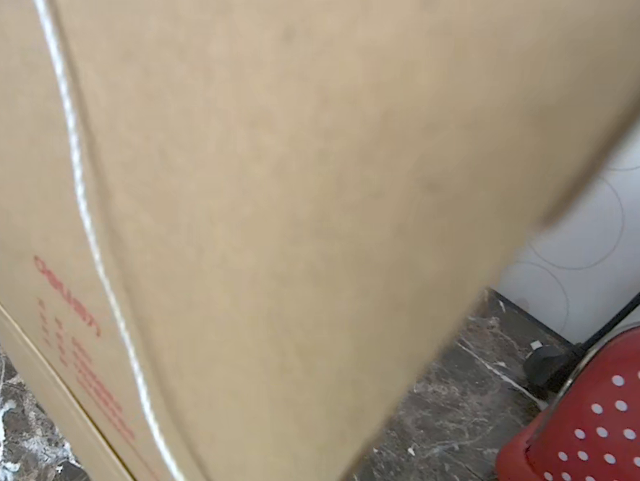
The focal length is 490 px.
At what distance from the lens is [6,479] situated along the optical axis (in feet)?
1.080

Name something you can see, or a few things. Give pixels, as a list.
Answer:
- string (71, 131)

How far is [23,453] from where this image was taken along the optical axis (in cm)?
34.8

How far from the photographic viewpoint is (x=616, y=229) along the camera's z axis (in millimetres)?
538

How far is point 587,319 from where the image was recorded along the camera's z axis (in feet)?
1.887

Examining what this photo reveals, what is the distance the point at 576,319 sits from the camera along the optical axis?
1.922 ft

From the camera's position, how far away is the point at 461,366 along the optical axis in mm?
502
